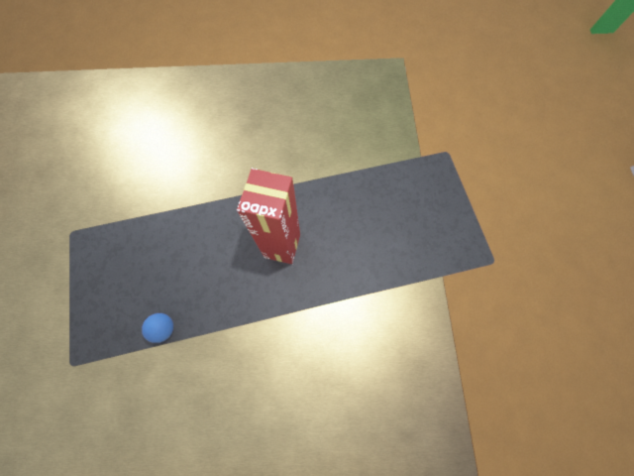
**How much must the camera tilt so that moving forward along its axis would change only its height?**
18 degrees

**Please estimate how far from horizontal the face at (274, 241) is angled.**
90 degrees

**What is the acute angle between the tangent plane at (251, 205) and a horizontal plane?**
0 degrees

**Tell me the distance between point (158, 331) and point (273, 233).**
24 centimeters

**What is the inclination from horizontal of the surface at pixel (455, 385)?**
0 degrees

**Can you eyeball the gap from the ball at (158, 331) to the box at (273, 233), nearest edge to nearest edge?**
17 centimeters

